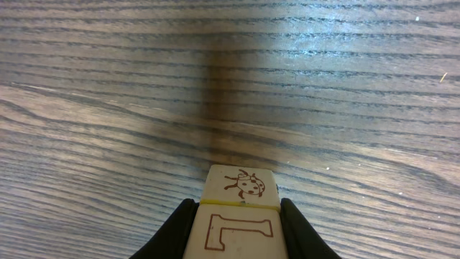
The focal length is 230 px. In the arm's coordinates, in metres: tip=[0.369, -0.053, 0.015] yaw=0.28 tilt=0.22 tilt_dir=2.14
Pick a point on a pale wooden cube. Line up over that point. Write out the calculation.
Pale wooden cube: pixel (237, 232)
Where the gripper would land: (232, 187)
Error right in the image: about 0.004 m
Error up in the image: about 0.006 m, ignoring height (the point only appears below the landing spot because of the viewpoint)
Image right, in the arm's axes = (cos(yaw), sin(yaw)) = (cos(0.28), sin(0.28)) = (0.961, 0.276)
Image up, in the arm's axes = (-sin(yaw), cos(yaw)) = (-0.276, 0.961)
Move = error right * image right + error up * image up = 0.004 * (0.961, 0.276) + 0.006 * (-0.276, 0.961) = (0.002, 0.007) m
New position = tip + move = (0.369, -0.053) + (0.002, 0.007) = (0.371, -0.046) m
Distance to move = sqrt(0.002^2 + 0.007^2) = 0.007 m
Lined up to begin with (within 0.02 m)? 0.007 < 0.02, so yes
